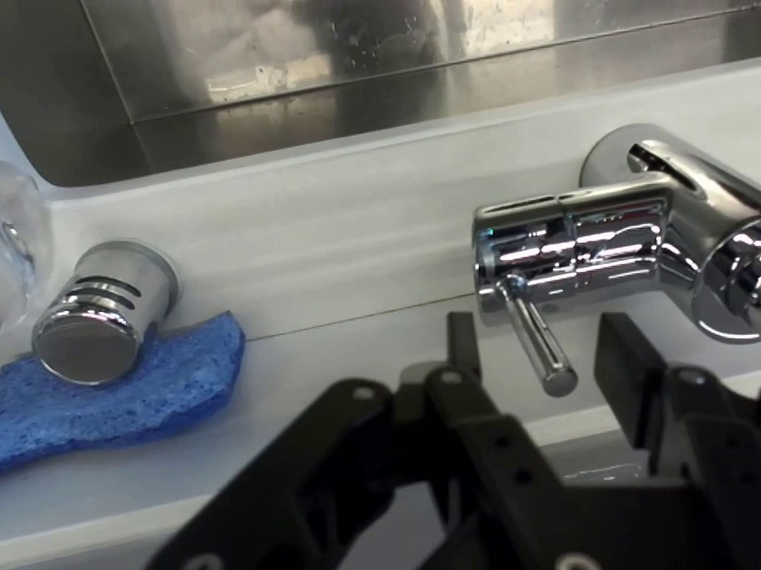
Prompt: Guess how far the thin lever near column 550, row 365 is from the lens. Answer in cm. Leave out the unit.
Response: 16.8

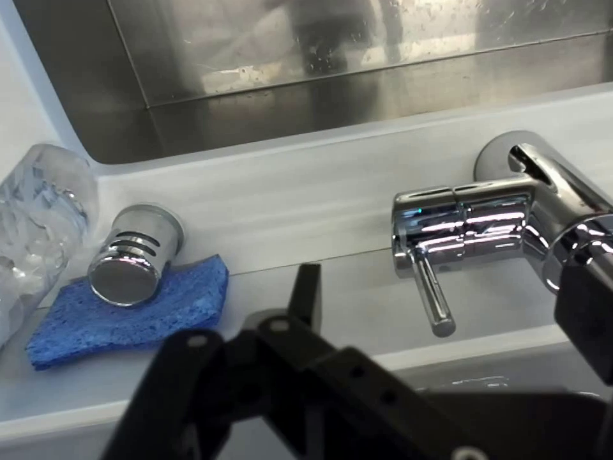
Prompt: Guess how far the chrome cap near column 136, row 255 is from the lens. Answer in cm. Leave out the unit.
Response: 26.8

